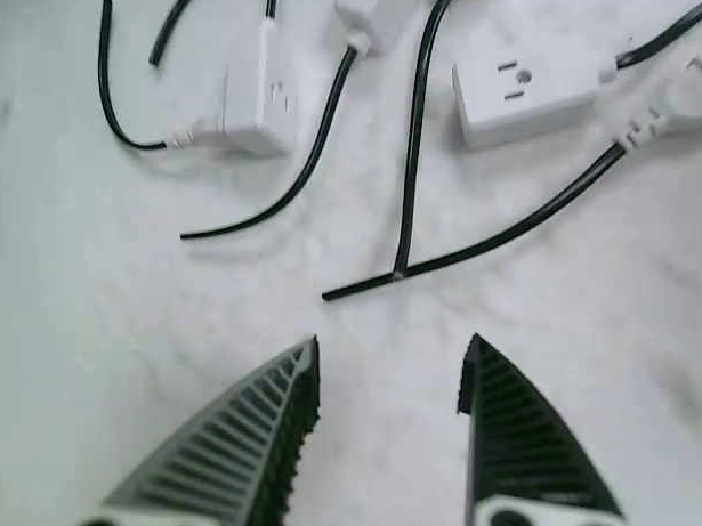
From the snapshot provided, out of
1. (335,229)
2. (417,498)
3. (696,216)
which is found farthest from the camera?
(335,229)

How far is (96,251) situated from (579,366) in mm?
239

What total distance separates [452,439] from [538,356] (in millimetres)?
44

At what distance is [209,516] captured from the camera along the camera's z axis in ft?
0.253

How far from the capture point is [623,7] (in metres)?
0.191

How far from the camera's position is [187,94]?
266mm

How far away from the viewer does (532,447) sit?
3.55 inches

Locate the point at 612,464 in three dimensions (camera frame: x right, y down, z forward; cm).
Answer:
(8.7, 6.7, 17.3)

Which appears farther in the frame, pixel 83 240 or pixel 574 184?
pixel 83 240

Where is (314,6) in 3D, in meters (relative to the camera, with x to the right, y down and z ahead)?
(-0.017, -0.121, 0.243)

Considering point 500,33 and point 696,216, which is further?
point 500,33

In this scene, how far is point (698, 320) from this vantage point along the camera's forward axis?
6.70 inches

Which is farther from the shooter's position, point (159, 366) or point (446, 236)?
point (159, 366)

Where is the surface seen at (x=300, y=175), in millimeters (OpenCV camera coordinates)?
(-22, -39, 228)

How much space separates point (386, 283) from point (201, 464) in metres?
0.129

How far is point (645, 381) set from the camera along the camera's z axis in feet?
0.568

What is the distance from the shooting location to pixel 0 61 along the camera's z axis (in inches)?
12.99

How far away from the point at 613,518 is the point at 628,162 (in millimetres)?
146

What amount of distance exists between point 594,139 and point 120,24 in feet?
0.846

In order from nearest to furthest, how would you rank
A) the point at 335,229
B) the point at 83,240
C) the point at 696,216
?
the point at 696,216
the point at 335,229
the point at 83,240

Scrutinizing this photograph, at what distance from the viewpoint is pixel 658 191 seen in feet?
0.590

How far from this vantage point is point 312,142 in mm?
234

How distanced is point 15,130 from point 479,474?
34.2 centimetres
